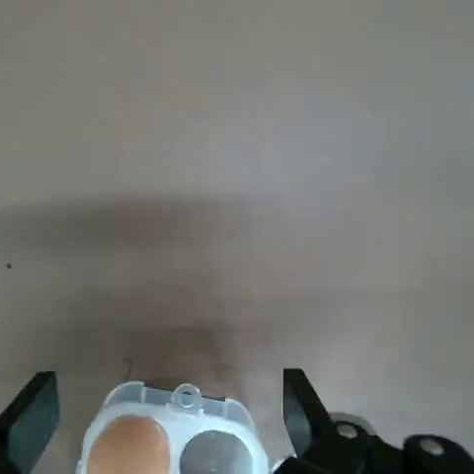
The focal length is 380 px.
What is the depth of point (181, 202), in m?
0.224
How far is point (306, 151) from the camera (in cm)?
22.0
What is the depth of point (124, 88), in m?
0.219
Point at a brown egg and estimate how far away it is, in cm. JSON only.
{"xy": [132, 444], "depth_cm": 19.2}
